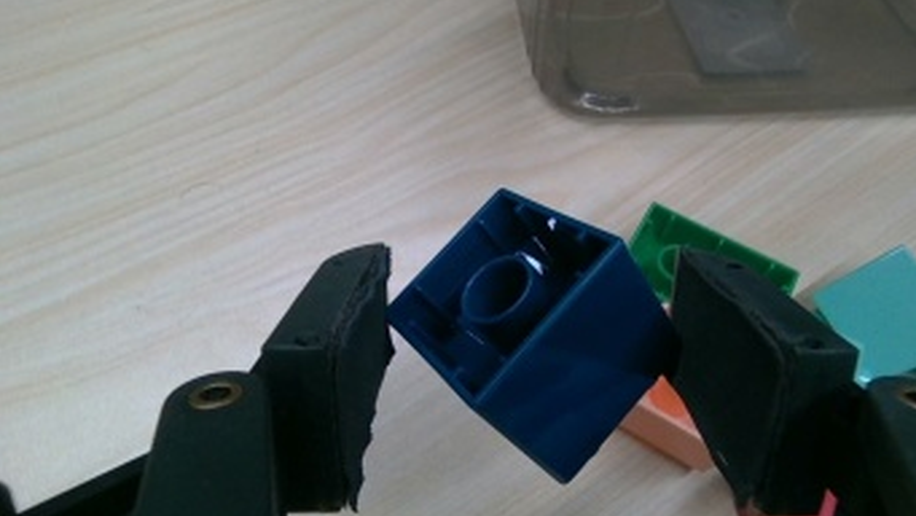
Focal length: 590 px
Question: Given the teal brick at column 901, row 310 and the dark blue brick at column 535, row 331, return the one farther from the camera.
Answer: teal brick

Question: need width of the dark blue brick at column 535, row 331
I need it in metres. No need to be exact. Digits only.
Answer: 0.04

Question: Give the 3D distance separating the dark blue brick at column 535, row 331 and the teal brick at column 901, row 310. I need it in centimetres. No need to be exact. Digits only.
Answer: 14

